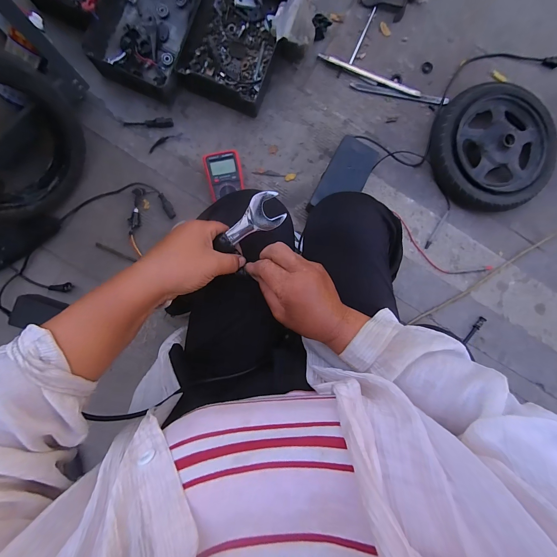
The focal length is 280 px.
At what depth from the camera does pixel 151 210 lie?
744 millimetres

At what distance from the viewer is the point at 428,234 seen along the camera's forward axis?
0.794m

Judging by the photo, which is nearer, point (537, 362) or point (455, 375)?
point (455, 375)

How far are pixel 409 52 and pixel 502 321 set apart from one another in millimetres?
835

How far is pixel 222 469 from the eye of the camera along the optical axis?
18.7 cm

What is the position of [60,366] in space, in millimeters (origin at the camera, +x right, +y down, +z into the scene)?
(-176, 71, 223)

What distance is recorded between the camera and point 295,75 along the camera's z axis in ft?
2.576

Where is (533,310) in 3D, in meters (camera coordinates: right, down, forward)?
(0.785, 0.098, 0.846)

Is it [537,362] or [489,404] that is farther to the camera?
[537,362]

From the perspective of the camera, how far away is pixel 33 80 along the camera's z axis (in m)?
0.552

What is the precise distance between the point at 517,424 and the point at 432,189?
741 mm

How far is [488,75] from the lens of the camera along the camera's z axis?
0.822 metres

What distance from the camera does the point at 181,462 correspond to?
19.4cm

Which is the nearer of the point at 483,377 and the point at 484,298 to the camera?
the point at 483,377

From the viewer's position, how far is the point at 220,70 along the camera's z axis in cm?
73.4

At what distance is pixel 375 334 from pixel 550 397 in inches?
38.19

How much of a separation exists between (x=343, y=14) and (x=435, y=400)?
1.013 meters

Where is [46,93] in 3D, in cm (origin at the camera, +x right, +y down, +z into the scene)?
(-49.0, -39.2, 58.2)

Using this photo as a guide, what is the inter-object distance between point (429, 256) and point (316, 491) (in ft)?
2.550

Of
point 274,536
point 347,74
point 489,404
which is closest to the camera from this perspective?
point 274,536

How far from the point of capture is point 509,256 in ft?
2.690

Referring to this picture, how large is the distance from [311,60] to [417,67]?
315 millimetres

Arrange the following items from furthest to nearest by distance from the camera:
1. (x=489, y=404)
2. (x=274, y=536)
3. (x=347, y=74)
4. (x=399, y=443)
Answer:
(x=347, y=74), (x=489, y=404), (x=399, y=443), (x=274, y=536)
